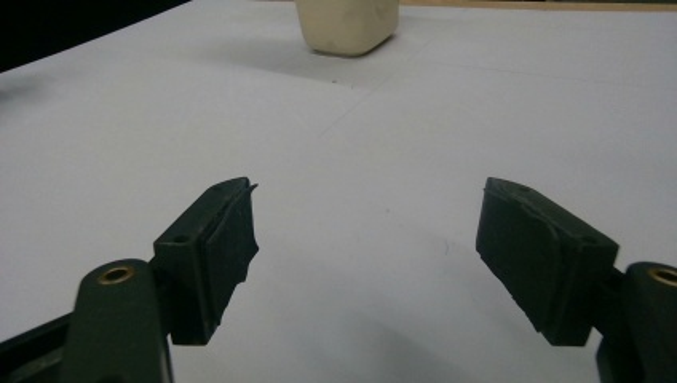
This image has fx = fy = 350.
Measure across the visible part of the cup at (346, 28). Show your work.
Real size ≈ 9.0 cm
Edge pixels: (302, 28), (395, 28)
Size in the image = 395 − 302 = 93 px
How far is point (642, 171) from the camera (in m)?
0.17
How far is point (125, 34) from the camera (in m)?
0.53
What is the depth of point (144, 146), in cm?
26.5
